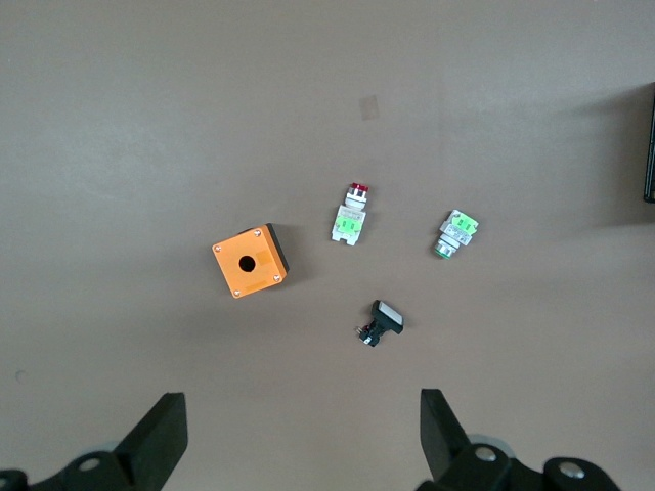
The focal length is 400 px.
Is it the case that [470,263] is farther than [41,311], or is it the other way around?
[41,311]

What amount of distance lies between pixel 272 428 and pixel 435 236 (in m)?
0.391

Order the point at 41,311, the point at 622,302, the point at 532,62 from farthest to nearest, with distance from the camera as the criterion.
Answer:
the point at 41,311 > the point at 622,302 > the point at 532,62

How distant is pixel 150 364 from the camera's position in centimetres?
61.6

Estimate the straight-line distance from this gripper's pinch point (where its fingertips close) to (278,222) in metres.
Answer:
0.420

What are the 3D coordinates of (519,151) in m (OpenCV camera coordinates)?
(0.255, -0.133, 0.534)

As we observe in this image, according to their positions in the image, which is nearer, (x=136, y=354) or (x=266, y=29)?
(x=266, y=29)

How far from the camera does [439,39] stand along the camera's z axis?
20.21 inches

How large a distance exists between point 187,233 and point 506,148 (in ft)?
1.513

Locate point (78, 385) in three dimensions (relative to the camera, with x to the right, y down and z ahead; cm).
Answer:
(-40.4, 21.6, 62.9)

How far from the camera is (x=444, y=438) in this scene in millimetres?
116

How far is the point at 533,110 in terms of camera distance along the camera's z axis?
523mm

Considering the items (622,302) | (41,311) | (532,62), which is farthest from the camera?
(41,311)

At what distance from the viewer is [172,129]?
1.805 feet

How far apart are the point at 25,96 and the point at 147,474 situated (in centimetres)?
63.7

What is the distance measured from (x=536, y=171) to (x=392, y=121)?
0.684ft

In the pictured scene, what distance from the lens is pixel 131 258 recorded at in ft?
1.925

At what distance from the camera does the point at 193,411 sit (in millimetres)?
627

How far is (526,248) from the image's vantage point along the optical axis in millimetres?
556

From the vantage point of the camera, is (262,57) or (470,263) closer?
(262,57)

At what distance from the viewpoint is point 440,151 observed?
539 millimetres

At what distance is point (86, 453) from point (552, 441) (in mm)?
749

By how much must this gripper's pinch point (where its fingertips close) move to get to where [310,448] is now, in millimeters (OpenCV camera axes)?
(-22, 255, 465)

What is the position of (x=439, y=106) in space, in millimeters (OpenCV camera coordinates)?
(146, -191, 528)

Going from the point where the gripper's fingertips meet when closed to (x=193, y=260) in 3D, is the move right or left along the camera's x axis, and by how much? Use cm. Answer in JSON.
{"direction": "left", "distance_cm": 19.1}

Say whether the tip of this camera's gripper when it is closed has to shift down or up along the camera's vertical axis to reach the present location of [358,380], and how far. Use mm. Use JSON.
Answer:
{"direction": "down", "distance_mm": 136}

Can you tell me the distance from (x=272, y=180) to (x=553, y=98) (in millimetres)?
391
